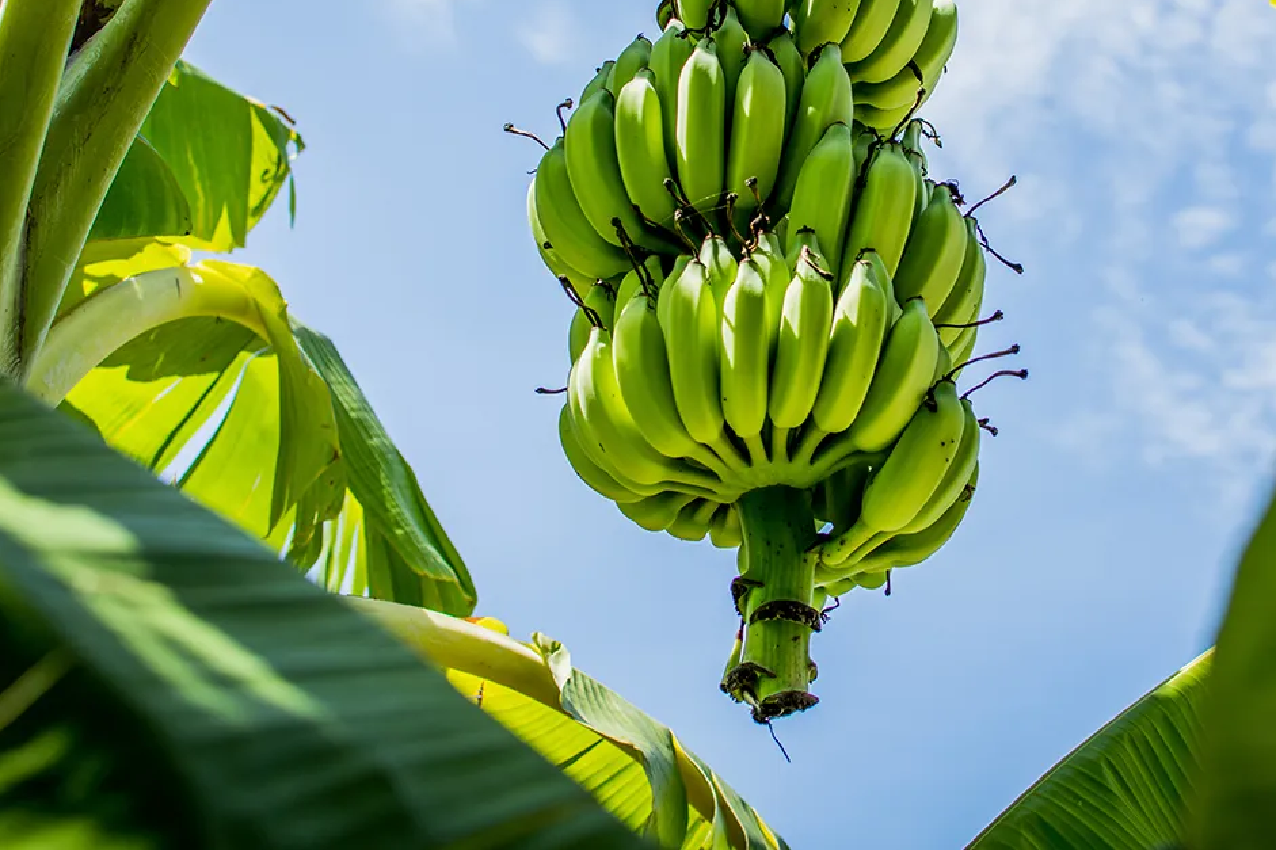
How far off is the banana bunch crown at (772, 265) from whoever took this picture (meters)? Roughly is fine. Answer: About 1.3 m.
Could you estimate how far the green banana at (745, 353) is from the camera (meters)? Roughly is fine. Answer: About 1.3 m.
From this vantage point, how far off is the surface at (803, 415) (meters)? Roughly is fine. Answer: About 1.3 m.
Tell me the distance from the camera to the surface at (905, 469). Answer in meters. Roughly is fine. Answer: About 1.3 m.
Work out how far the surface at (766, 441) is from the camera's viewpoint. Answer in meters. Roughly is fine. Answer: About 1.3 m.
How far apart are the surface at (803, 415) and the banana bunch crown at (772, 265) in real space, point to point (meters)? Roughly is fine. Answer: About 0.1 m.
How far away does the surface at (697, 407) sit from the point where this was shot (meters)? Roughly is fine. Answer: About 1.3 m.
